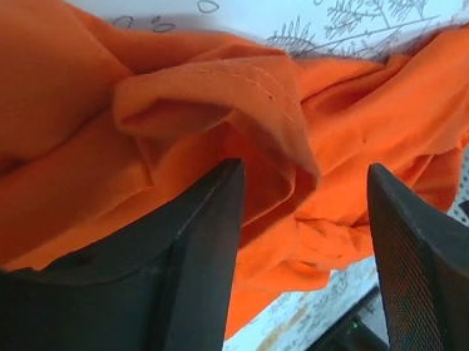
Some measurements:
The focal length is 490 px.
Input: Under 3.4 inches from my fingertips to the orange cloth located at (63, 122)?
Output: Yes.
